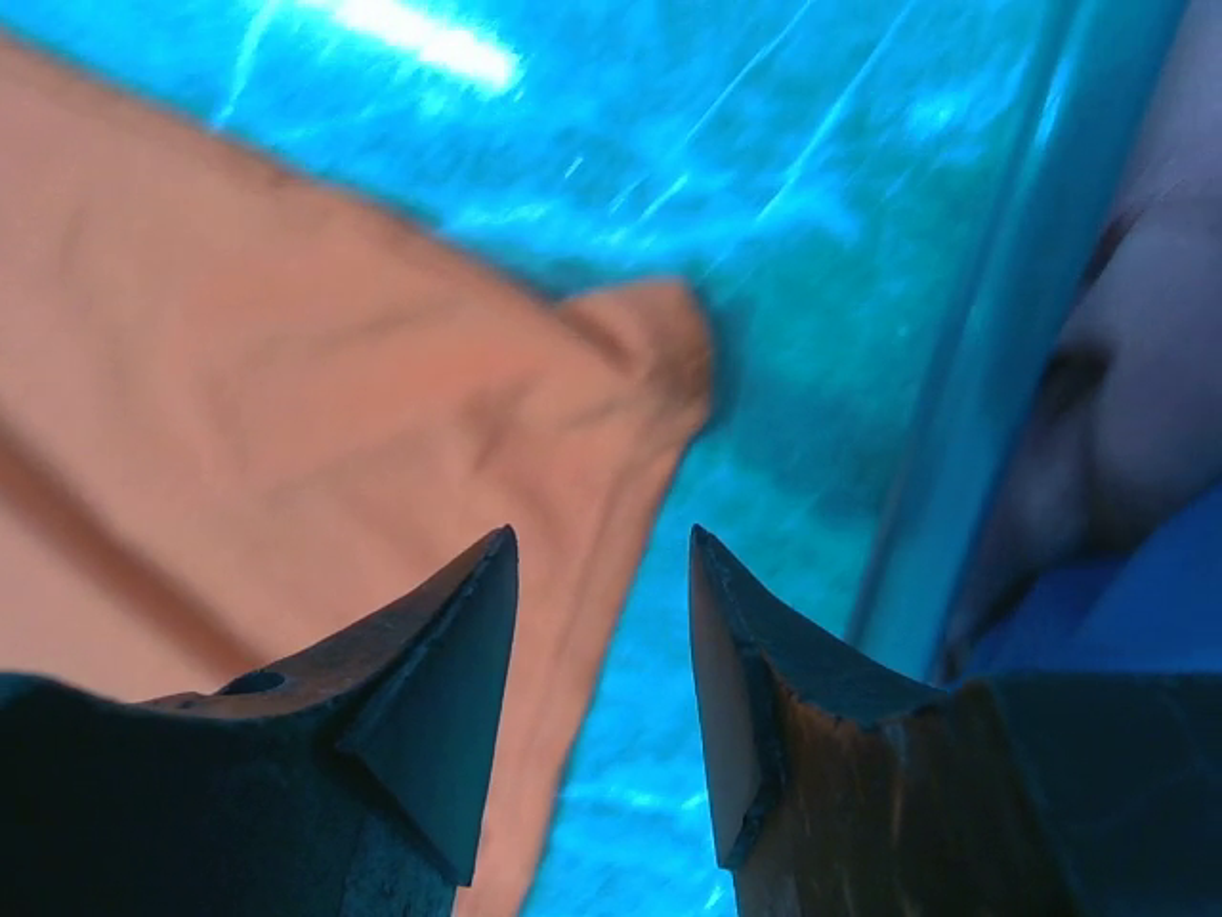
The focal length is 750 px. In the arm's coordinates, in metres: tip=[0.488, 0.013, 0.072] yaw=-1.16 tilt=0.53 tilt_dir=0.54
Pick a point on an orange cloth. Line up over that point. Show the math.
Orange cloth: pixel (273, 402)
Where the gripper would land: (624, 449)
Error right in the image ≈ -0.096 m
Error up in the image ≈ 0.011 m
Image right, in the arm's axes = (cos(yaw), sin(yaw)) = (cos(-1.16), sin(-1.16)) = (0.399, -0.917)
Image up, in the arm's axes = (-sin(yaw), cos(yaw)) = (0.917, 0.399)
Move = error right × image right + error up × image up = -0.096 × (0.399, -0.917) + 0.011 × (0.917, 0.399) = (-0.028, 0.092) m
New position = tip + move = (0.488, 0.013) + (-0.028, 0.092) = (0.460, 0.105) m
Distance to move = √((-0.028)² + 0.092²) = 0.096 m
Lined up to begin with (within 0.02 m)? 0.096 ≥ 0.02, so no
